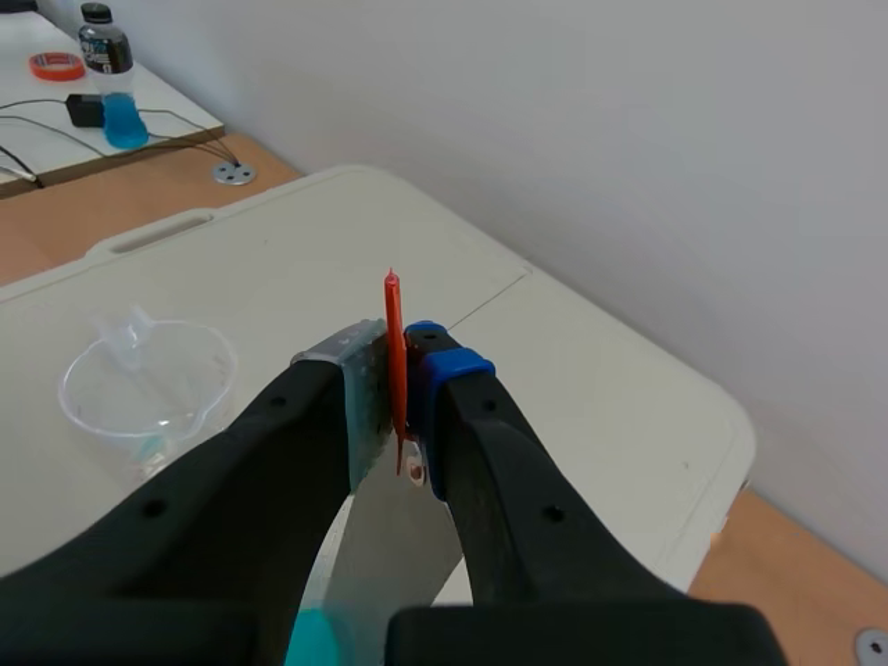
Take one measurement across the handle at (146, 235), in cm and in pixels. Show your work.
Real span ~ 12.3 cm
Opposite edges: (86, 256), (214, 212)
Apparent span = sqrt((214 - 86)**2 + (256 - 212)**2) = 135 px
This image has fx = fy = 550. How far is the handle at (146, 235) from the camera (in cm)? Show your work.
Depth = focal length * real span / apparent span = 550 * 12.3 / 135 = 50.1 cm
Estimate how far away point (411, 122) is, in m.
0.780
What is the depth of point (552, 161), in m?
0.666
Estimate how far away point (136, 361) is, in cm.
34.8
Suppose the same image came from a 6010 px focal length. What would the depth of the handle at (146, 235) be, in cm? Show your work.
Depth = focal length * real span / apparent span = 6010 * 12.3 / 135 = 547.6 cm
